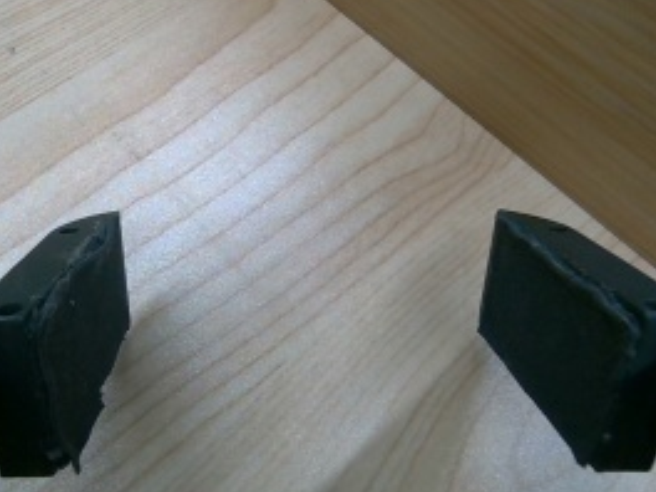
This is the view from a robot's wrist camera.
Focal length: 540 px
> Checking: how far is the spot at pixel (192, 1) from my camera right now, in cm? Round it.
~14 centimeters
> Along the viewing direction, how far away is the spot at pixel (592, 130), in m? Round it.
~0.11 meters
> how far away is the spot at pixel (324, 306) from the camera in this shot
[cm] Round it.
~11 centimeters
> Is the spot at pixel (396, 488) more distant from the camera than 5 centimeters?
yes
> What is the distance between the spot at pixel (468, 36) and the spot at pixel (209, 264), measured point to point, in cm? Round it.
~7 centimeters
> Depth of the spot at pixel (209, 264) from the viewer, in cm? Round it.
~11 centimeters
